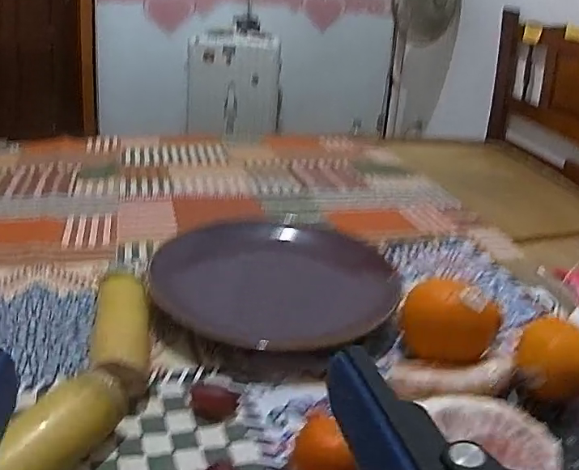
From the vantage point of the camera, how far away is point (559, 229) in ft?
3.605

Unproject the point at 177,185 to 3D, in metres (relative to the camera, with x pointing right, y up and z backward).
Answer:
(-0.244, 0.109, -1.070)

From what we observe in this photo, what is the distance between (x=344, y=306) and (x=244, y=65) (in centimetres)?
160.4

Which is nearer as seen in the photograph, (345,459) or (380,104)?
(345,459)

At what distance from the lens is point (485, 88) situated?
1852mm

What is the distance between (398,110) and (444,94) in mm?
246

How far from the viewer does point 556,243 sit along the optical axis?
3.342 ft

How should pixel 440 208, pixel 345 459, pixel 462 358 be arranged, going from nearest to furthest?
1. pixel 345 459
2. pixel 462 358
3. pixel 440 208

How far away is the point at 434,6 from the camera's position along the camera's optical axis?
179.7cm

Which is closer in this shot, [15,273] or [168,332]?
[168,332]

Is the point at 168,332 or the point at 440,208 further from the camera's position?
the point at 440,208

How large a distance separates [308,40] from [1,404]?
91.66 inches

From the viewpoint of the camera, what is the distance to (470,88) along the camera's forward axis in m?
1.943

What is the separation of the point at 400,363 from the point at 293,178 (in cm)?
90.5

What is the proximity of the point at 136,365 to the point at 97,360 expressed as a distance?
0.87 inches

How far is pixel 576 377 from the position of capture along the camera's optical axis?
0.271 metres

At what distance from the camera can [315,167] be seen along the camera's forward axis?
1282 mm

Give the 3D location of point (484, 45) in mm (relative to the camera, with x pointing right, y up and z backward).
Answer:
(826, 739, -1812)

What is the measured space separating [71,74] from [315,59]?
4.335ft

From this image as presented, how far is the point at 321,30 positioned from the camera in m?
2.209

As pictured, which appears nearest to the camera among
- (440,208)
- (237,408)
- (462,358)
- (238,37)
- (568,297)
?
(237,408)

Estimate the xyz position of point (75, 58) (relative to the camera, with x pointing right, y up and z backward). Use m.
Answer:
(-1.129, 0.973, -2.407)

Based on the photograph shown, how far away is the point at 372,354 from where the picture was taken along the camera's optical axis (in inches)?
13.07
